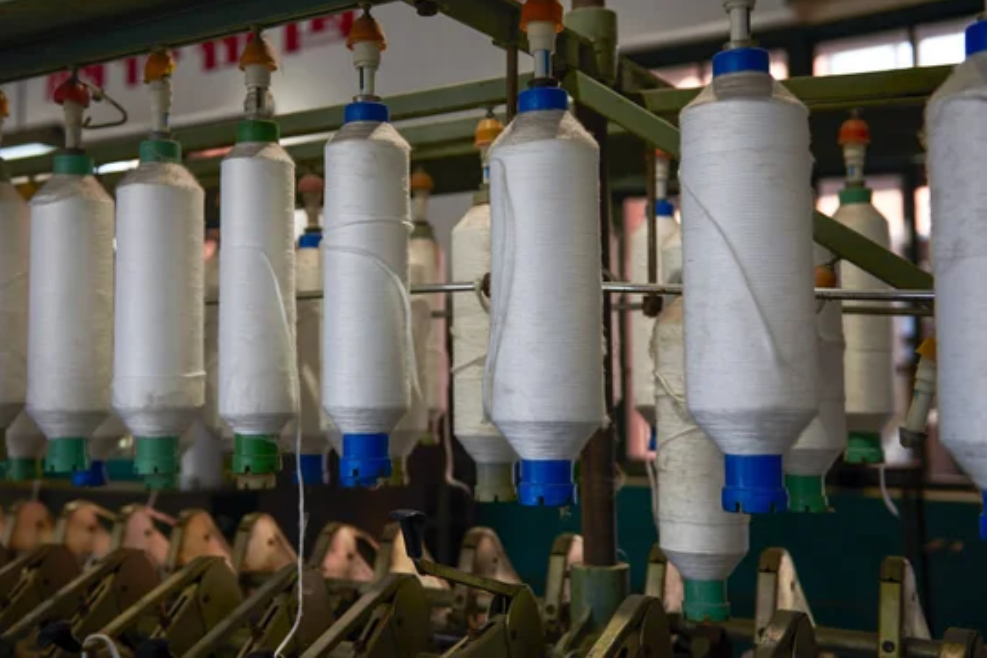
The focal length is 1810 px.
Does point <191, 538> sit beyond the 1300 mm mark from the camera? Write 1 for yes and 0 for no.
1
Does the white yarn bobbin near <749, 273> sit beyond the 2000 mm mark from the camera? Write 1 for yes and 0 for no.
0
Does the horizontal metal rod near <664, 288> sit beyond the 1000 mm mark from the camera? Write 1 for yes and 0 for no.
1
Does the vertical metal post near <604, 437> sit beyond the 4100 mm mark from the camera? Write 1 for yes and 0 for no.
0
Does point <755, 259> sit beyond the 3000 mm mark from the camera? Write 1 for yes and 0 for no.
0
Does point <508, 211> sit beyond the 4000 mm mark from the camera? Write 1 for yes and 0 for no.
0
